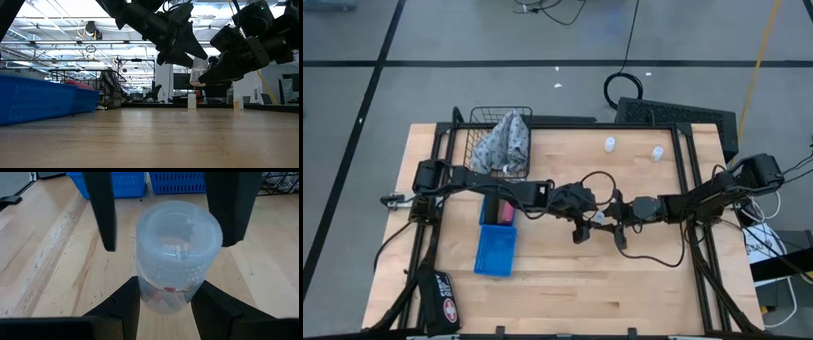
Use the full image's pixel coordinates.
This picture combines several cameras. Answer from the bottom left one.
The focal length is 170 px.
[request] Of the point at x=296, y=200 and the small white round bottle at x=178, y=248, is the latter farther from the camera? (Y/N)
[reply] N
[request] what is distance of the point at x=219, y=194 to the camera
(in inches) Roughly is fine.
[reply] approximately 3in
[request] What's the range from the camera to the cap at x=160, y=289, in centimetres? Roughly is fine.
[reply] approximately 8cm
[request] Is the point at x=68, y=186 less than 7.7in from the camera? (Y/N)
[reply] N
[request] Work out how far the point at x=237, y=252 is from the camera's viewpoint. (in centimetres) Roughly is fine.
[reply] approximately 22cm
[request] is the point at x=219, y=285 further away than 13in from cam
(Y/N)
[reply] N
